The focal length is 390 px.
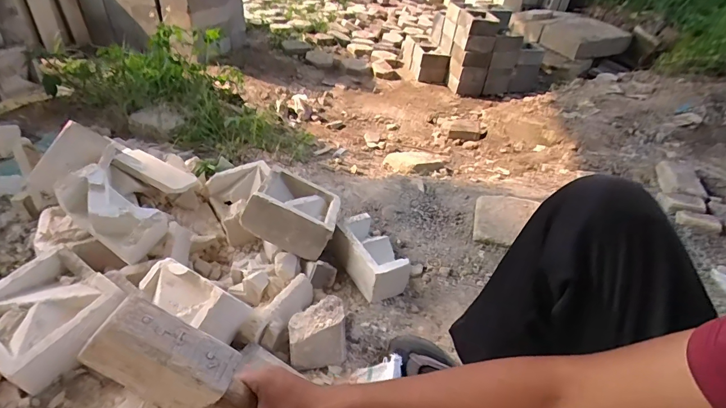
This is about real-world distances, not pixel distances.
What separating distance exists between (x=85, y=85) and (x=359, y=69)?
1599mm

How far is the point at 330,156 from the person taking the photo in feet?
5.899

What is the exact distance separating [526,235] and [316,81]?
7.646 ft

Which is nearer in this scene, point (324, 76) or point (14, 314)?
point (14, 314)

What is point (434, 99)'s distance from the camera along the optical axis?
8.669 feet

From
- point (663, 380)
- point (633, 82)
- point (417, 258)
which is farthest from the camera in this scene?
point (633, 82)

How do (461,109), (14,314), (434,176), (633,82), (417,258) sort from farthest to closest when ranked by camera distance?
(461,109) → (633,82) → (434,176) → (417,258) → (14,314)

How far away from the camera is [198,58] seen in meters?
1.752

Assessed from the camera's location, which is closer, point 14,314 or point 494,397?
point 494,397

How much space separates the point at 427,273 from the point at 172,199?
0.720 metres

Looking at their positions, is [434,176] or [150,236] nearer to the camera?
[150,236]

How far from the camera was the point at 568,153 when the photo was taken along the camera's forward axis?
163.0cm

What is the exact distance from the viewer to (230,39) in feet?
8.501

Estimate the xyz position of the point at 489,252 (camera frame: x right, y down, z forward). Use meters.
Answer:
(0.334, 0.127, 1.029)

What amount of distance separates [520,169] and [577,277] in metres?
1.440

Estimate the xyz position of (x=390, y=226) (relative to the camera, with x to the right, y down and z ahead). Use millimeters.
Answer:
(77, 63, 1101)

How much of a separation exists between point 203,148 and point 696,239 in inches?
62.12

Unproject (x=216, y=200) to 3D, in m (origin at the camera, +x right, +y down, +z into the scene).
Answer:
(-0.414, -0.010, 1.103)

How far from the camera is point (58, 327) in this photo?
26.77 inches

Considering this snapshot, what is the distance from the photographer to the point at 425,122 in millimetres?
2289

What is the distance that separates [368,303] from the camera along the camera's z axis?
0.905m

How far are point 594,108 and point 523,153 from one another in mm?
400

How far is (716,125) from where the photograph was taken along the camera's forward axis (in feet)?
5.830
